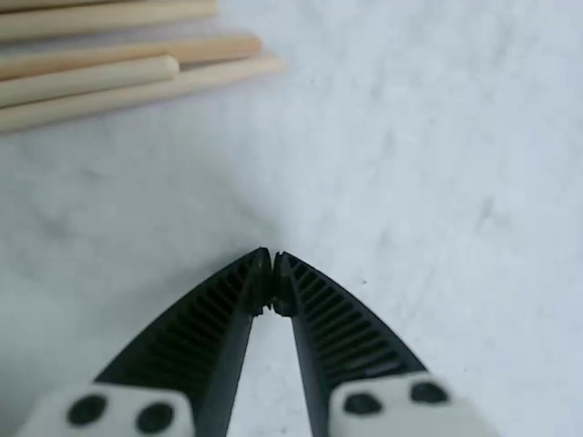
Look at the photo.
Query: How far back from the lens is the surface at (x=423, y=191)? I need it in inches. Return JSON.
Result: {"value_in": 6.4}
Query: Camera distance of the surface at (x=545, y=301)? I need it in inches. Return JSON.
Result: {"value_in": 7.6}
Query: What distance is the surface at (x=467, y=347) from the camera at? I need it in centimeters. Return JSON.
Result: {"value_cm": 18.3}
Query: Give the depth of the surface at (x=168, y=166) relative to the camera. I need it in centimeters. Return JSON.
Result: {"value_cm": 13.2}
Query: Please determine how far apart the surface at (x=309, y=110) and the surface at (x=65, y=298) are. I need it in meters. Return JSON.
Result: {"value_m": 0.100}
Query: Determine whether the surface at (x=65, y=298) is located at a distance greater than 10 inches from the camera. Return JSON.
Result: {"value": false}
